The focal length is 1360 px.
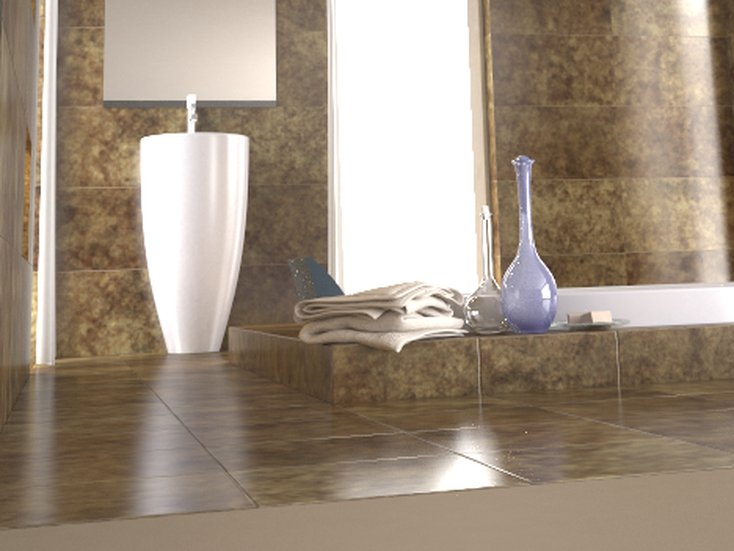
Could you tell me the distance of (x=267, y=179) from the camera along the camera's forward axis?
6254 millimetres

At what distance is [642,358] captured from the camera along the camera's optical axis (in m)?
3.20

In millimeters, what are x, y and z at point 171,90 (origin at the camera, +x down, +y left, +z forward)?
(-832, 882, 6163)

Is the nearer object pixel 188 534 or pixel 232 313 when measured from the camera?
pixel 188 534

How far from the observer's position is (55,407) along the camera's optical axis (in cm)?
331

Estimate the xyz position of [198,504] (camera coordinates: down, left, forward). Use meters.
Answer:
(0.26, 0.20, 1.71)

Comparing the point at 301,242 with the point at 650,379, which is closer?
the point at 650,379

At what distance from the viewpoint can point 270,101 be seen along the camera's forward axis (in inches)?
246

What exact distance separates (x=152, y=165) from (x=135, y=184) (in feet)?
1.18

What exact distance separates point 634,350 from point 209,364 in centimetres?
207

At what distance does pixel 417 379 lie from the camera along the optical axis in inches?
122

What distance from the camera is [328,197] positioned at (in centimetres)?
628

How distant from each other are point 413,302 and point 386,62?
3448 mm

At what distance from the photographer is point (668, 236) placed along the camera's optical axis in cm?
666

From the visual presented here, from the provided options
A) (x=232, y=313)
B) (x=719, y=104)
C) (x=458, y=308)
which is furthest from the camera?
(x=719, y=104)

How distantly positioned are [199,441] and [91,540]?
2.96 ft

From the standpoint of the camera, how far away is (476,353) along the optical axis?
312cm

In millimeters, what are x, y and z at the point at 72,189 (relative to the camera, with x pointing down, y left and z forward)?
(-386, 1279, 6082)

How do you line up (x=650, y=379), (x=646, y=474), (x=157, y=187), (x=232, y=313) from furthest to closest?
1. (x=232, y=313)
2. (x=157, y=187)
3. (x=650, y=379)
4. (x=646, y=474)

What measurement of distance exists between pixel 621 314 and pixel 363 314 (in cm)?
70

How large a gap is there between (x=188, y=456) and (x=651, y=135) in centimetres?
484

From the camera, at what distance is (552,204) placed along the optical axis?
21.4 feet

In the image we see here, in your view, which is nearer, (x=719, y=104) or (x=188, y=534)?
(x=188, y=534)
